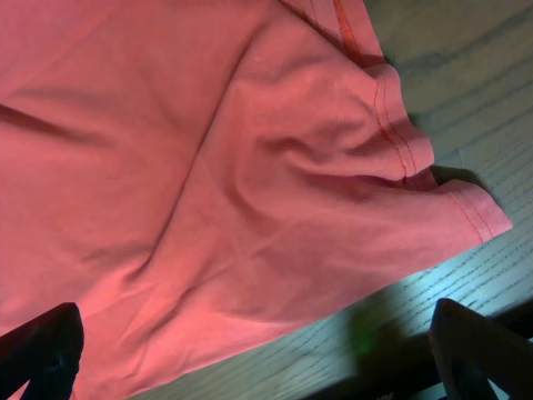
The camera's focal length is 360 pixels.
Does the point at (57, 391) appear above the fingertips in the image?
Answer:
no
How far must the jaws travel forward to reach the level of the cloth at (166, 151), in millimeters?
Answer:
187 mm
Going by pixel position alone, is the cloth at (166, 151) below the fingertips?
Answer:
no
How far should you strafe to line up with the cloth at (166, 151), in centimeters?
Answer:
6.7 cm to the left
